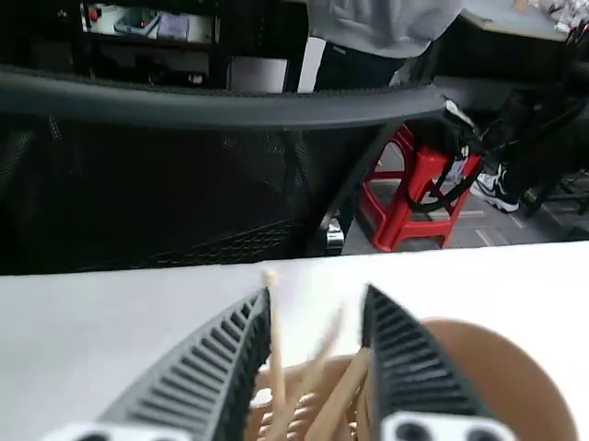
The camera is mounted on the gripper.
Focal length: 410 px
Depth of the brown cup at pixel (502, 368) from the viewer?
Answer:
approximately 6.9 inches
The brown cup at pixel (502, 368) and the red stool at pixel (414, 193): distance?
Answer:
approximately 51.3 inches
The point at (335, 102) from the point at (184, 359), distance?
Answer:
approximately 12.8 inches
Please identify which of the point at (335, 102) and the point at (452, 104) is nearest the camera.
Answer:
the point at (335, 102)
